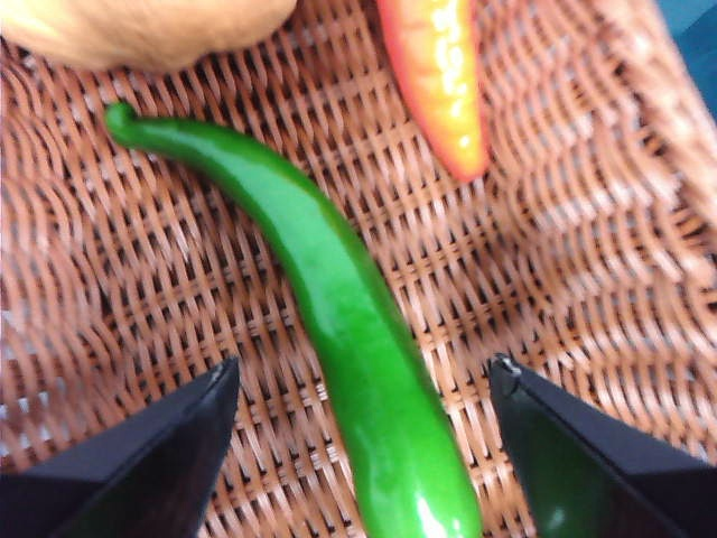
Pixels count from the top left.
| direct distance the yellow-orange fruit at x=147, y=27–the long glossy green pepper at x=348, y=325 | 9.9cm |
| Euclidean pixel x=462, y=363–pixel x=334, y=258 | 6.0cm |
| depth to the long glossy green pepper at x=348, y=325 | 13.8cm |
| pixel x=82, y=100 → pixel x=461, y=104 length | 12.6cm |
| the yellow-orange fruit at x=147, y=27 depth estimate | 14.1cm |
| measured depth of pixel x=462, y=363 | 16.9cm |
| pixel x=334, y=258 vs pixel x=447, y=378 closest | pixel x=334, y=258 |
